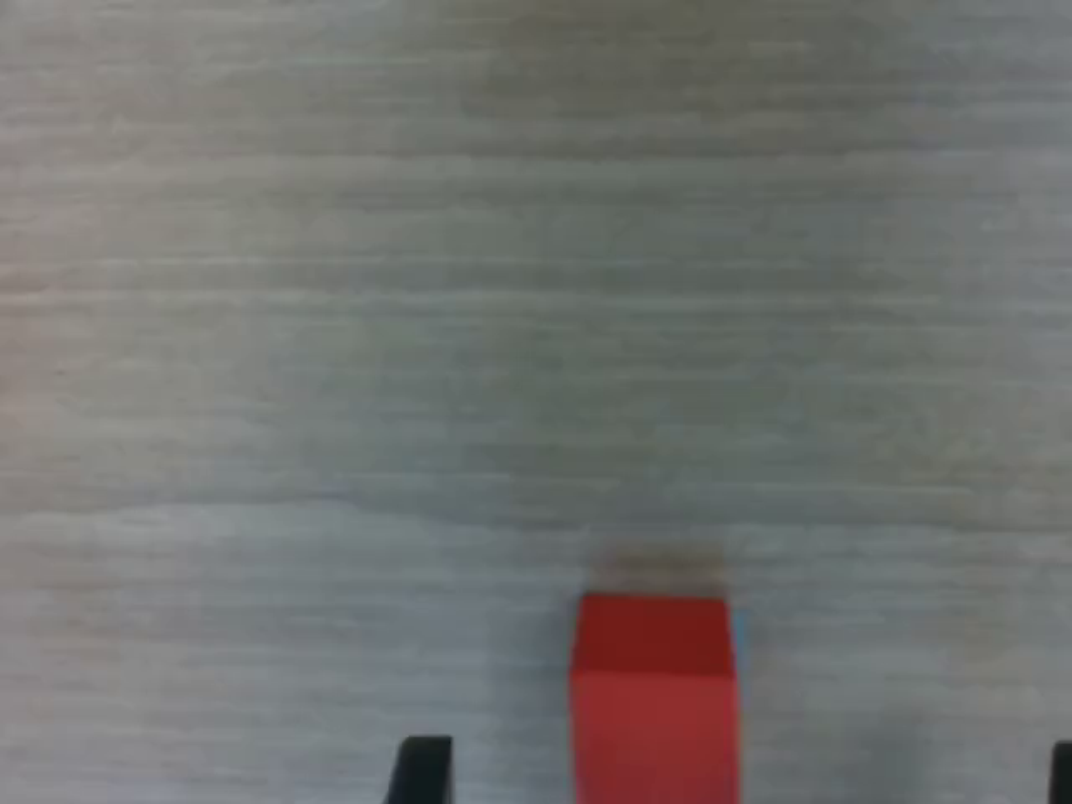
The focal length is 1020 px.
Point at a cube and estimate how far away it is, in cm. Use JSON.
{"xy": [654, 679], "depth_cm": 15.4}
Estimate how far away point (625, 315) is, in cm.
16.3
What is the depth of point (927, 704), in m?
0.176
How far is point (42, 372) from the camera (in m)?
0.181
